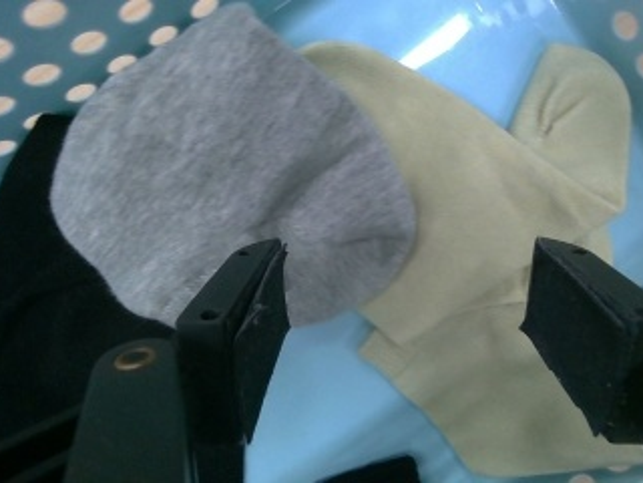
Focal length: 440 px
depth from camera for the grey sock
11.1 centimetres
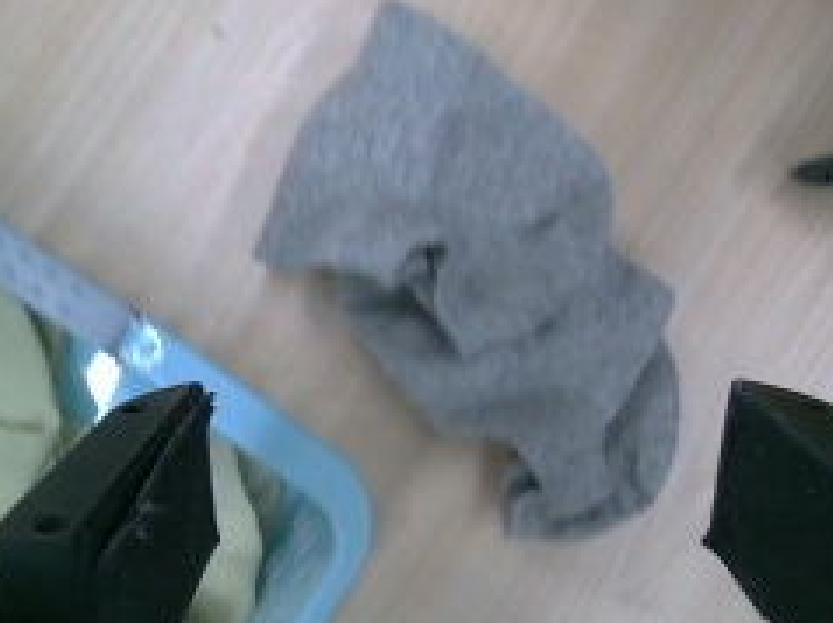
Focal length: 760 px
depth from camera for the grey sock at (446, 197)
23.6 centimetres
